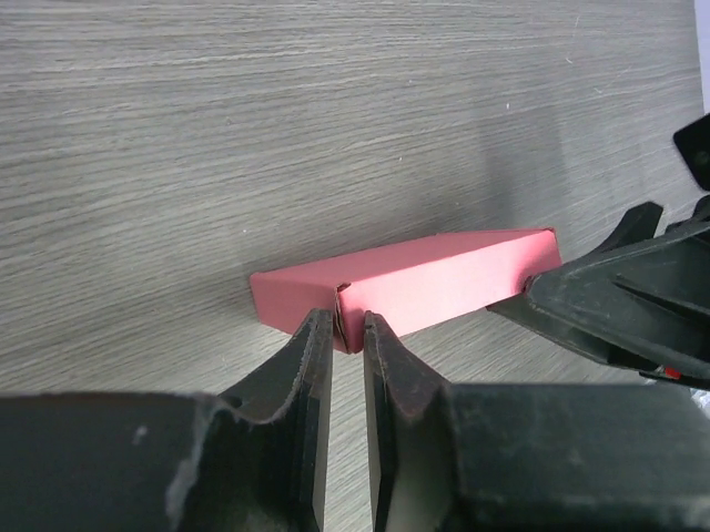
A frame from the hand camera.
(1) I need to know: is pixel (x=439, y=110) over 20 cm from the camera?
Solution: yep
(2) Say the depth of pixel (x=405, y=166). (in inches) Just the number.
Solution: 10.4
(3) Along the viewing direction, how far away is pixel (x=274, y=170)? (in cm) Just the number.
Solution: 21.7
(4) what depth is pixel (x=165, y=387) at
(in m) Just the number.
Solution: 0.191
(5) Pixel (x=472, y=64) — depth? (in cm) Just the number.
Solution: 29.4
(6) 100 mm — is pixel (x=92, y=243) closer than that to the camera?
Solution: nope
